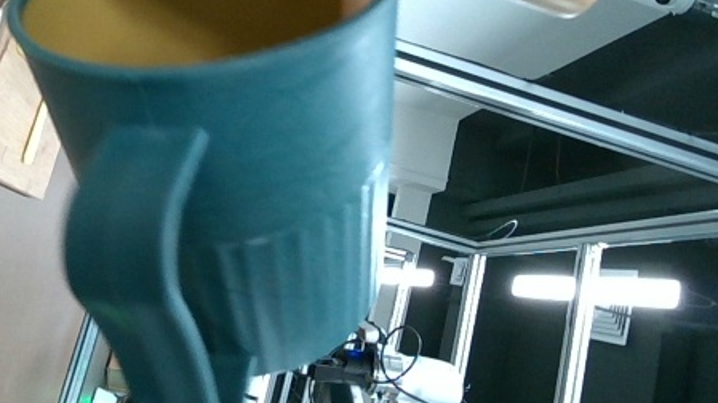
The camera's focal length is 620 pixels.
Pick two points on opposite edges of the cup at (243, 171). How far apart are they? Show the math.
True size ≈ 6.4 cm
Opposite edges: (69, 211), (388, 138)
Size in the image = √((388 − 69)² + (211 − 138)²) = 327 px
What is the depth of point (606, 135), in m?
0.817
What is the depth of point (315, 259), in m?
0.133
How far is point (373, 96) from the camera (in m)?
0.118
